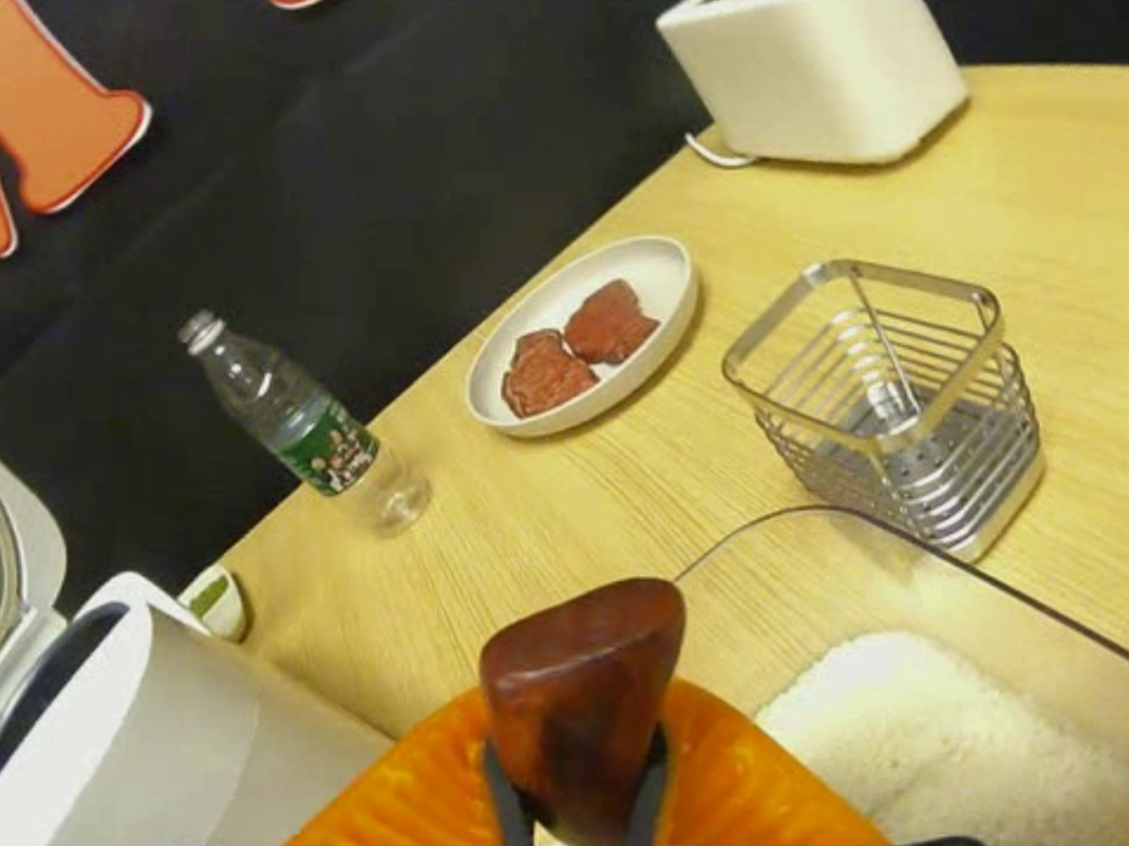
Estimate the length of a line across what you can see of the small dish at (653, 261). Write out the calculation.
True size ~ 20.3 cm
Opposite edges: (471, 413), (693, 269)
Size in the image = sqrt((693 - 471)**2 + (413 - 269)**2) = 265 px
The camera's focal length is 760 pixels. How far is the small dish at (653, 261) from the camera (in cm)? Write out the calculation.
Depth = focal length * true size / size in the image = 760 * 20.3 / 265 = 58.2 cm
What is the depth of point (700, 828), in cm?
8.3
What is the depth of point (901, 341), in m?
0.30
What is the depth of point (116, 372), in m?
0.63
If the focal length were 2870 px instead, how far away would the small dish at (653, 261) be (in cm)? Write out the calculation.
Depth = focal length * true size / size in the image = 2870 * 20.3 / 265 = 219.9 cm
